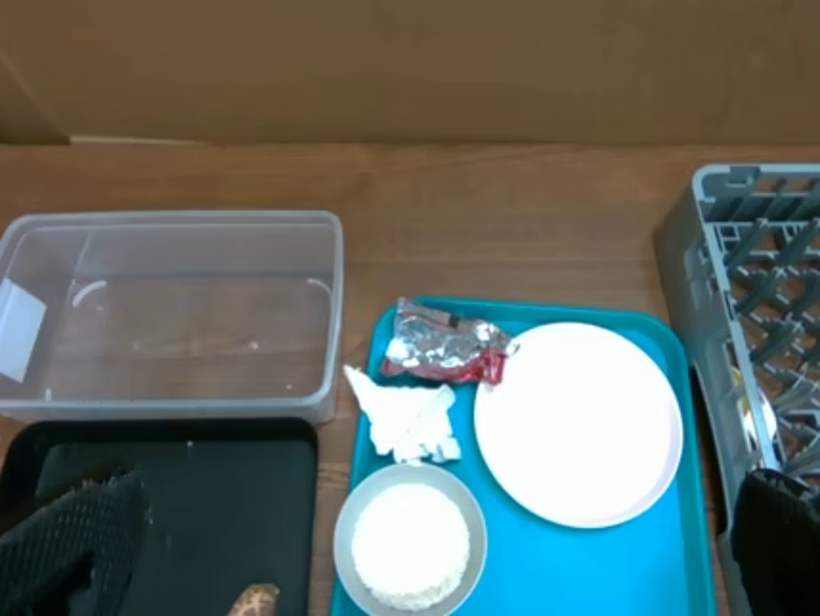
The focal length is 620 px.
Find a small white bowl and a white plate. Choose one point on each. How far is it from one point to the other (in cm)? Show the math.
Small white bowl: pixel (404, 473), depth ≈ 52.8 cm
White plate: pixel (578, 423), depth ≈ 57.1 cm
Gap across the image ≈ 16.1 cm
Depth gap = 57.1 - 52.8 = 4.3 cm
Distance = √(gap across the image² + depth gap²) = √(16.1² + 4.3²) = 16.7 cm
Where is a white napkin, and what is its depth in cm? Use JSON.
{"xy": [408, 408], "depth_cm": 55.7}
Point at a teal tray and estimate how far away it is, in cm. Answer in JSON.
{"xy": [627, 569], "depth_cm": 51.5}
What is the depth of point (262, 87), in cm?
68.0
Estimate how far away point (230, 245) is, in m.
0.611
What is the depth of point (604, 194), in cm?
70.9
